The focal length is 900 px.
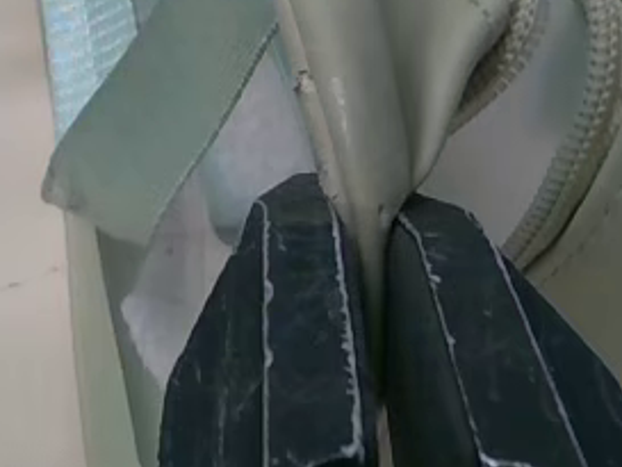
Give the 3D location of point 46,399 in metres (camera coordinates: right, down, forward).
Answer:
(-0.063, 0.040, 0.222)

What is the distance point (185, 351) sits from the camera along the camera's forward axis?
0.233 ft

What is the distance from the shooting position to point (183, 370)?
0.07 metres

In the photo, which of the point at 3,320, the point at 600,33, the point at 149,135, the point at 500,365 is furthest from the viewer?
the point at 3,320

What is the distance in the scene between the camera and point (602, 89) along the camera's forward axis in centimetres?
9.7

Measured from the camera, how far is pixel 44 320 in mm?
231

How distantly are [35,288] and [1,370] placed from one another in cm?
2.3

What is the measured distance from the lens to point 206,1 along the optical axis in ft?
0.36

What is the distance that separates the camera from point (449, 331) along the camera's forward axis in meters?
0.07

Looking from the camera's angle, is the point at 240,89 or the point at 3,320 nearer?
the point at 240,89

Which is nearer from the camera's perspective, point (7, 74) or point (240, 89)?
point (240, 89)

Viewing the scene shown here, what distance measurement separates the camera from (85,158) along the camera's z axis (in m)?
0.15

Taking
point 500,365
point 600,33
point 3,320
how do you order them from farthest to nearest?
point 3,320
point 600,33
point 500,365

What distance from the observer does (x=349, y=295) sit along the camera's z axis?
0.07 m

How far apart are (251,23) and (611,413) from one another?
0.06 m

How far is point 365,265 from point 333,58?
0.02 meters

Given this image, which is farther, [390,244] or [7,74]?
[7,74]

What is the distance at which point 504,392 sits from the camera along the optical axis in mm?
68

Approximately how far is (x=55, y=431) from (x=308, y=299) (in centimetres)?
16.2

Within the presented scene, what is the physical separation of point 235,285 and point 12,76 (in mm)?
211

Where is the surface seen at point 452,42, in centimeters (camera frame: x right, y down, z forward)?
(1.5, -2.0, 9.6)

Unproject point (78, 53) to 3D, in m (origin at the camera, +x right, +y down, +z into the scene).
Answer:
(-0.055, -0.042, 0.209)
